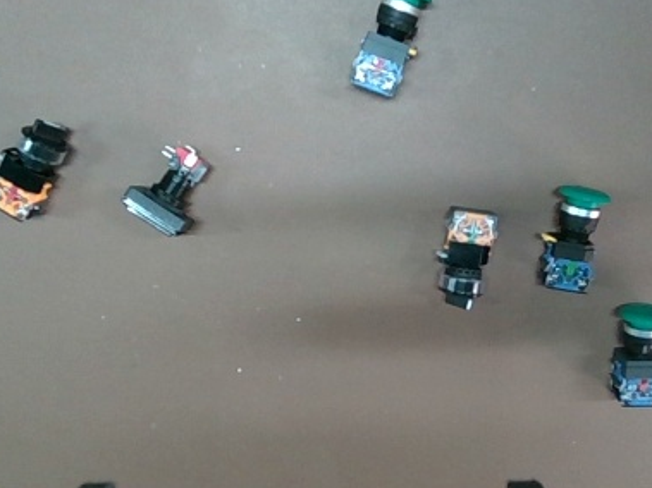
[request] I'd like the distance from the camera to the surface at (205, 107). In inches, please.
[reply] 20.4
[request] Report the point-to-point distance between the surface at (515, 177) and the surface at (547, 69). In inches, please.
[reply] 3.3
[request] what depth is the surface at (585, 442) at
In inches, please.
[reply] 21.6
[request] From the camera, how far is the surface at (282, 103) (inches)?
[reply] 20.2
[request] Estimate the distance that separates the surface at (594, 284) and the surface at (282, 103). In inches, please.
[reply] 11.2
